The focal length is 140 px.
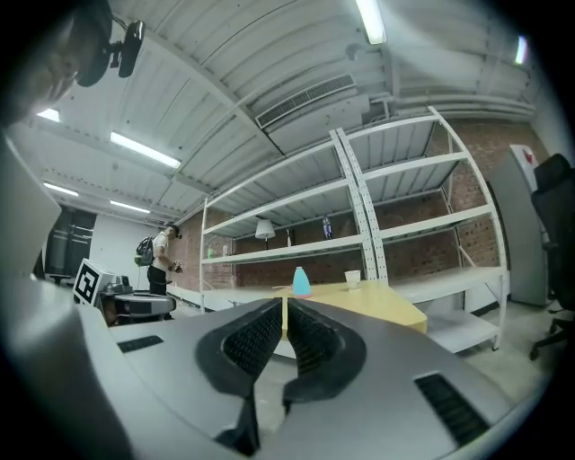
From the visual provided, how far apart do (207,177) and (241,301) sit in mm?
2715

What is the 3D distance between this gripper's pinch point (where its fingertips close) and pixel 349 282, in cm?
55.0

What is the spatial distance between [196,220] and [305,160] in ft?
11.260

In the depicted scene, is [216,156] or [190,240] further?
[190,240]

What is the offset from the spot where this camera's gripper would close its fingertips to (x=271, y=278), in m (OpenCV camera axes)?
(-0.176, 0.609, 1.692)

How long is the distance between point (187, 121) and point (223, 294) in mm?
2371

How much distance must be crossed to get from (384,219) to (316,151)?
981 mm

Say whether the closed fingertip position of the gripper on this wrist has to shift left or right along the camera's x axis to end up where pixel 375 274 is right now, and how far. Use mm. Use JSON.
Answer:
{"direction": "right", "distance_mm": 535}

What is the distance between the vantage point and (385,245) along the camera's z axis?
1.202 meters

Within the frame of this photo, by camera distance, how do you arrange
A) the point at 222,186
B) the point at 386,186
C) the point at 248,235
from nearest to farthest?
the point at 386,186 < the point at 248,235 < the point at 222,186

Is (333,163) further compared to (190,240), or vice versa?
(190,240)

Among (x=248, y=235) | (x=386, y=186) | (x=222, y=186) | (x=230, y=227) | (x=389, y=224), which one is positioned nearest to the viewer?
(x=386, y=186)

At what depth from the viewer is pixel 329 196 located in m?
1.115

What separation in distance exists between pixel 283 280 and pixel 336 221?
39.26 inches

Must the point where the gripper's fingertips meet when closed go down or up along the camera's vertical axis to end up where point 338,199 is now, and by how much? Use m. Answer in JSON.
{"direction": "up", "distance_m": 0.337}

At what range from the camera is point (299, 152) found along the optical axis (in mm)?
1822

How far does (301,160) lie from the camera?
121.1 centimetres

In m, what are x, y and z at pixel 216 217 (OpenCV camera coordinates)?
(-1.490, -0.282, 2.784)

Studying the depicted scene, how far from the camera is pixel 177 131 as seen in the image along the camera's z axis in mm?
1450

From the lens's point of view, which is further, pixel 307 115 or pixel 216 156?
pixel 216 156

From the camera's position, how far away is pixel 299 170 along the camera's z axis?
1352 millimetres

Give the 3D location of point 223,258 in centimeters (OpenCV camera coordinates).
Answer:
(-68.2, 30.4, 140.8)

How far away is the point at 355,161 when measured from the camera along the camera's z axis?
881 mm

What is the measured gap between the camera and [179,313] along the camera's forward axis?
7.324ft

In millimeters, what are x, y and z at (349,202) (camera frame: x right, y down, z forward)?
(626, -276, 1245)

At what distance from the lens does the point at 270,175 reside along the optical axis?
4.565ft

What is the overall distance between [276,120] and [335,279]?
2033mm
